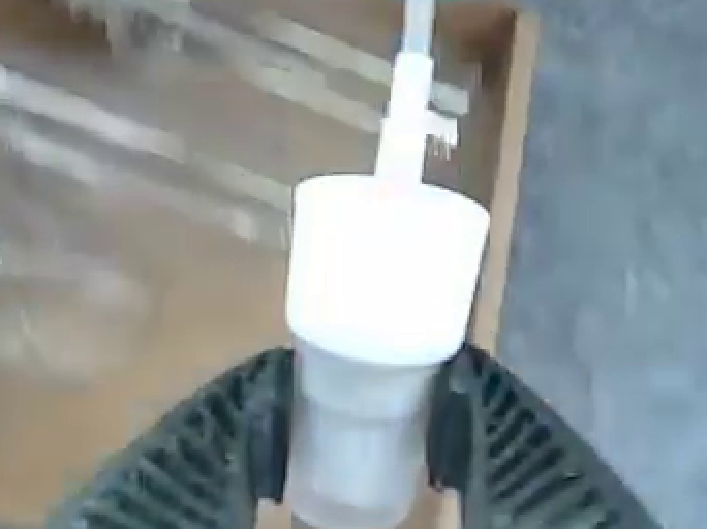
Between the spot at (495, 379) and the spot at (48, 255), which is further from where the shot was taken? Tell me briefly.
The spot at (48, 255), by depth.
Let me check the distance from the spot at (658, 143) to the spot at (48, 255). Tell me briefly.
18.6 centimetres or so.
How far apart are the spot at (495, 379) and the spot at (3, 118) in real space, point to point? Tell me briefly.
21.1 centimetres or so.
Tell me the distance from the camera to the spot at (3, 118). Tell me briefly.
It's roughly 28.2 centimetres from the lens.
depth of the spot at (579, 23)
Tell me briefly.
Its depth is about 28.3 centimetres.
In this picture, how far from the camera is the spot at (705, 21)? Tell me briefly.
The spot at (705, 21) sits about 27.9 centimetres away.
